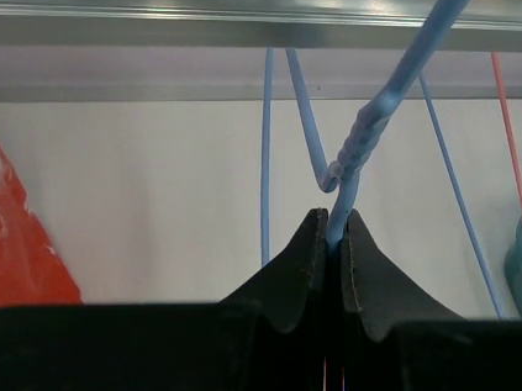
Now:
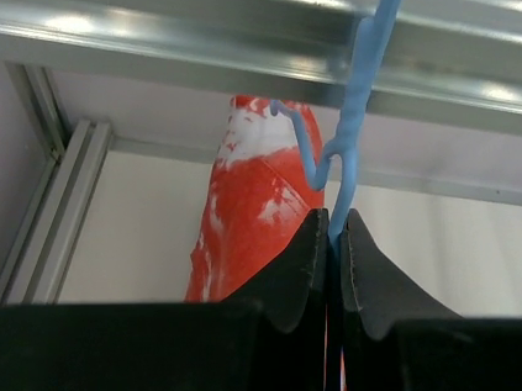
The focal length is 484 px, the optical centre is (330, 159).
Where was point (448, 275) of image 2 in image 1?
[261, 185]
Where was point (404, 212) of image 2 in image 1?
[211, 125]
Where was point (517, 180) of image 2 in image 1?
[338, 73]
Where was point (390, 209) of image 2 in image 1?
[195, 124]
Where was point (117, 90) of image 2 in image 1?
out of view
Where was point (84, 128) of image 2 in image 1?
out of view
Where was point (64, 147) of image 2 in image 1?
out of view
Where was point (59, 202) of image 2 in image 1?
out of view
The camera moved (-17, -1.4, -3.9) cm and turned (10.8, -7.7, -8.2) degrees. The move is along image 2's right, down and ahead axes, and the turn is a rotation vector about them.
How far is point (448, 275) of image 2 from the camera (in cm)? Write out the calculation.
Same point in image 1: (261, 185)
Lens distortion: small
With the camera's turn undone = (261, 185) rotated by (-10.8, 7.7, 8.2) degrees = (316, 272)
Shift in x = 316 - 448 = -132 px
Pixels from centre = 316 - 330 = -14 px
Depth = (focal length × move right - pixels from centre × move ahead) / shift = (484 × (-17) - (-14) × (-3.9)) / (-132) = (-8228 - 54.6) / (-132) = -8282.6 / (-132) = 62.7 cm
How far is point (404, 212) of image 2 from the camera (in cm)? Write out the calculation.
Same point in image 1: (211, 125)
Lens distortion: small
With the camera's turn undone = (211, 125) rotated by (-10.8, 7.7, 8.2) degrees = (277, 204)
Shift in x = 277 - 404 = -127 px
Pixels from centre = 277 - 330 = -53 px
Depth = (focal length × move right - pixels from centre × move ahead) / shift = (484 × (-17) - (-53) × (-3.9)) / (-127) = (-8228 - 206.7) / (-127) = -8434.7 / (-127) = 66.4 cm
